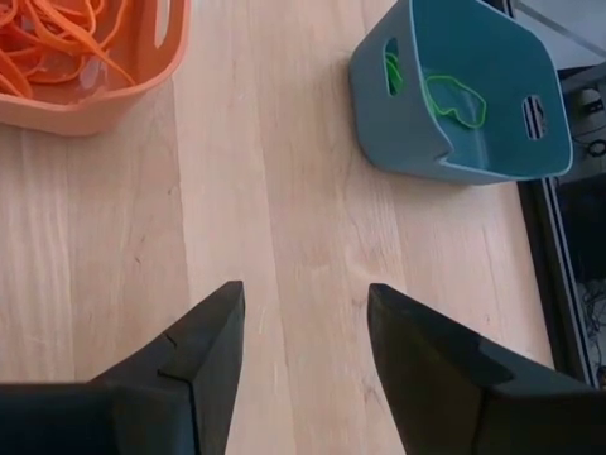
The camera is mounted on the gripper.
Toward which side of the frame must the orange basket seen at (x=78, y=108) be moved to get to the teal basket seen at (x=462, y=121)? Say left or right.
Right
Would the fingertips move past the orange basket seen at (x=78, y=108) with the gripper advancing 7 cm? Answer yes or no.
Yes
Using the orange basket seen at (x=78, y=108) as the baseline, is the teal basket seen at (x=462, y=121) closer to the camera or farther from it?
Farther
